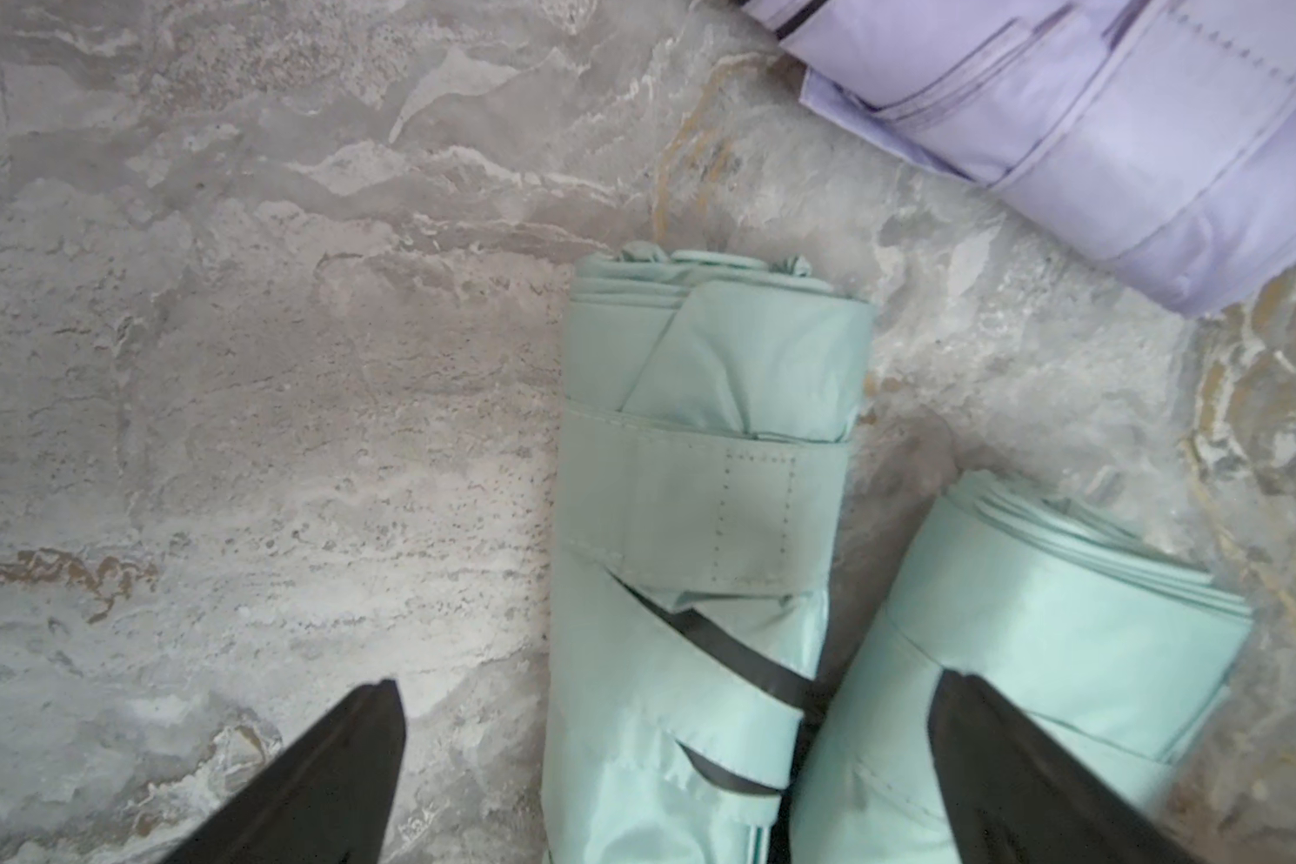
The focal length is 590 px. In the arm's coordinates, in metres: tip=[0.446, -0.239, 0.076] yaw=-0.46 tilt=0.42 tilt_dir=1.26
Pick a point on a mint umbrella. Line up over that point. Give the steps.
Mint umbrella: at (697, 521)
Spot straight below the gripper: (675, 624)
Gap right in the picture: about 0.004 m
Gap up in the picture: about 0.021 m
Picture right, in the arm's axes = (cos(yaw), sin(yaw)) = (cos(-0.46), sin(-0.46)) = (0.896, -0.444)
Picture up, in the arm's axes = (-sin(yaw), cos(yaw)) = (0.444, 0.896)
Move = gap right * picture right + gap up * picture up = 0.004 * (0.896, -0.444) + 0.021 * (0.444, 0.896) = (0.013, 0.017) m
Target = tip + move = (0.446, -0.239) + (0.013, 0.017) = (0.459, -0.222) m
Distance to move = sqrt(0.013^2 + 0.017^2) = 0.021 m
Lined up to begin with (within 0.02 m)? 0.021 >= 0.02, so no
